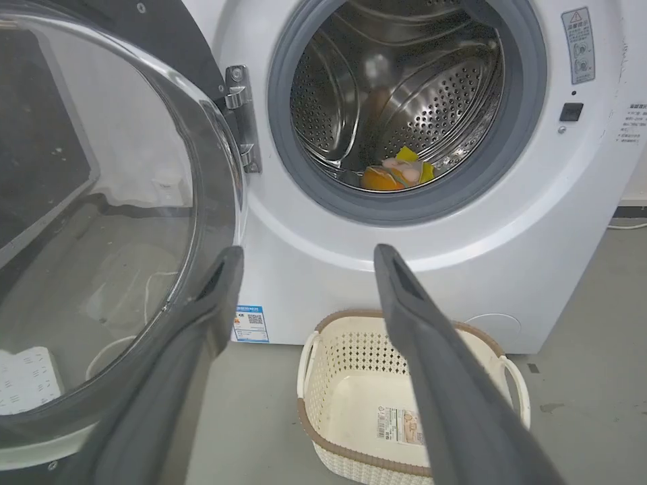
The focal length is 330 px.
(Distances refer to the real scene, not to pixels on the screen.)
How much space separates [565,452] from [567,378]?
0.483ft

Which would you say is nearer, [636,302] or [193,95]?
[193,95]

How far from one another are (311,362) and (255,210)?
25.4 cm

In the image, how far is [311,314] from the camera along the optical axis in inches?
24.26

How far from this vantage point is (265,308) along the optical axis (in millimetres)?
618

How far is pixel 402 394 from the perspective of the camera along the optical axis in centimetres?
61.0

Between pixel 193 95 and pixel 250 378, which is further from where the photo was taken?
pixel 250 378

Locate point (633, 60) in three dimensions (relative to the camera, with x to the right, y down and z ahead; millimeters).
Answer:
(338, -198, 342)

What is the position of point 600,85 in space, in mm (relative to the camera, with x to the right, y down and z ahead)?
(322, -183, 373)

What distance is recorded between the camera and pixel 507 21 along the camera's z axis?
0.343m

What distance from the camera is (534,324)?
58.7 cm

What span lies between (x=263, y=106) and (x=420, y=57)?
0.459 meters

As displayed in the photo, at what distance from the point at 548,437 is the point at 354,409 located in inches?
12.69

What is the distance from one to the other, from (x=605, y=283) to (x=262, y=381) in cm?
85.2

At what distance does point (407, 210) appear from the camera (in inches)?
19.54

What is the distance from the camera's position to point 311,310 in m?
0.610

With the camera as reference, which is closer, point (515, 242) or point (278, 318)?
point (515, 242)

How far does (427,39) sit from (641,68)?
0.424 meters

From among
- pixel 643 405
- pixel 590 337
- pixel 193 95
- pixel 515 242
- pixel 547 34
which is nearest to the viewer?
pixel 193 95

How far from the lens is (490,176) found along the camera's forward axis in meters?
0.453

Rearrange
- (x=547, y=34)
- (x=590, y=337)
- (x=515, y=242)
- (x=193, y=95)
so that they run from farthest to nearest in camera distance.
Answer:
(x=590, y=337)
(x=515, y=242)
(x=547, y=34)
(x=193, y=95)

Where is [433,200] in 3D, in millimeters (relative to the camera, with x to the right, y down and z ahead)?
(161, -62, 488)

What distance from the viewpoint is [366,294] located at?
57.4 cm
